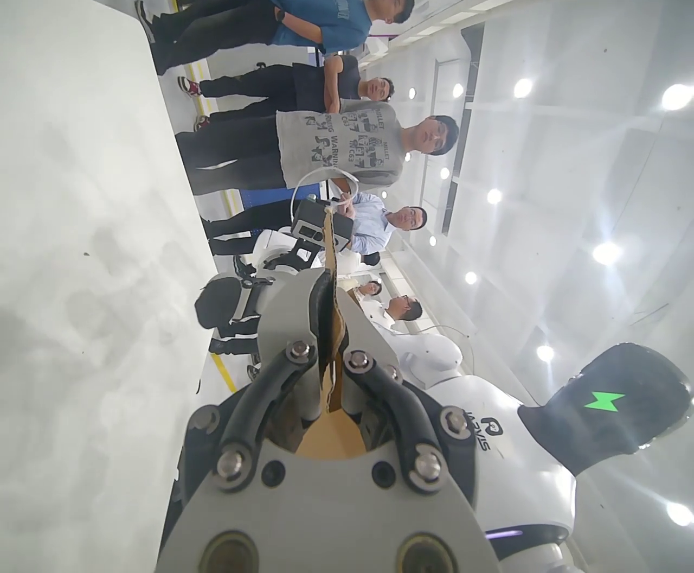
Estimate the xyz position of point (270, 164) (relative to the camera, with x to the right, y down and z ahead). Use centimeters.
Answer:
(-31.8, -66.0, 134.1)

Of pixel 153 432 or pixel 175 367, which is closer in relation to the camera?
pixel 153 432

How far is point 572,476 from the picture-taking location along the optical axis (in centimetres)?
41.1

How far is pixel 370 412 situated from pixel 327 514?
34mm

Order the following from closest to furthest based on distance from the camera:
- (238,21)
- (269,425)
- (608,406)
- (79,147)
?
(269,425) < (79,147) < (608,406) < (238,21)

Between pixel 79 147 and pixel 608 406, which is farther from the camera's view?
pixel 608 406

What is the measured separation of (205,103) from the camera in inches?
85.72

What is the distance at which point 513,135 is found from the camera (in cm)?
282.9

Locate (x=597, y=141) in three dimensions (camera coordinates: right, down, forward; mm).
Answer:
(2296, -1293, 2030)

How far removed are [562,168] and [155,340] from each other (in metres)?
3.46

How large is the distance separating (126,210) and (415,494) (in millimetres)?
446

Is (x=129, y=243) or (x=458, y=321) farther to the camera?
(x=458, y=321)

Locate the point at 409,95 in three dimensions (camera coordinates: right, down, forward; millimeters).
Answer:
(1400, -3531, 4543)

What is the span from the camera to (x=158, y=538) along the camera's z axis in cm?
31.0

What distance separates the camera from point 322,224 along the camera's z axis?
0.28 m

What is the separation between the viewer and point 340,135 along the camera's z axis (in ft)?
4.27

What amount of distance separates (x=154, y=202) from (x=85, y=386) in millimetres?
301

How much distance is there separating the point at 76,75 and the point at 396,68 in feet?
19.83

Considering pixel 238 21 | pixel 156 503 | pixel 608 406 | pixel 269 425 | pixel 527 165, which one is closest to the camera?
pixel 269 425

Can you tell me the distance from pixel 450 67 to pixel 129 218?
4.82m

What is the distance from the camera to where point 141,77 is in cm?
39.7

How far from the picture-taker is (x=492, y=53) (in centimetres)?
278.6

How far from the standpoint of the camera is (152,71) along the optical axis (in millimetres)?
432
